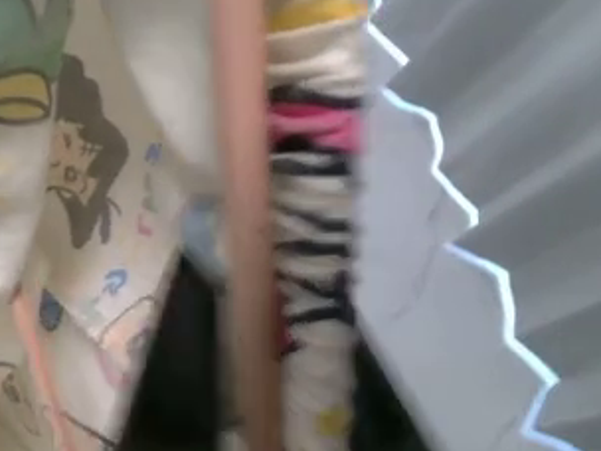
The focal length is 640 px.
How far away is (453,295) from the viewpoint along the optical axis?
1.443 meters

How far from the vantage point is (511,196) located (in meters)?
1.426

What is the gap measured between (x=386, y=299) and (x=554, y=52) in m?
0.566

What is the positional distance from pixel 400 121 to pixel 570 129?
0.389 metres

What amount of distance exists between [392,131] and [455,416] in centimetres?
65.6

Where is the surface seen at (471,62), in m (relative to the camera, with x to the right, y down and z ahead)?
(0.359, -0.351, 1.484)

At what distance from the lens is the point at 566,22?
4.234 ft

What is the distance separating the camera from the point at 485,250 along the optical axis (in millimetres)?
1478

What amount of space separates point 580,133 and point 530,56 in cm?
18.6

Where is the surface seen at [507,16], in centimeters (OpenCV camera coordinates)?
(40.1, -41.4, 138.3)

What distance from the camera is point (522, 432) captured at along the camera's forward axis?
1.372m

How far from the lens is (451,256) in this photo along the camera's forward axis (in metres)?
1.487

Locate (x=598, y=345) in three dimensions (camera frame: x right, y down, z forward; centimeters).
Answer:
(56.3, 23.3, 132.4)

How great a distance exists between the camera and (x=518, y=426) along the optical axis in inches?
54.07

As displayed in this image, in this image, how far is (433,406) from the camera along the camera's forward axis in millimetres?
1303

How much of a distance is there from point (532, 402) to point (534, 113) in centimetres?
59.3

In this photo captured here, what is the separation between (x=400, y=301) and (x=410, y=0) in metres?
0.719

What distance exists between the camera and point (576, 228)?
1.339 metres
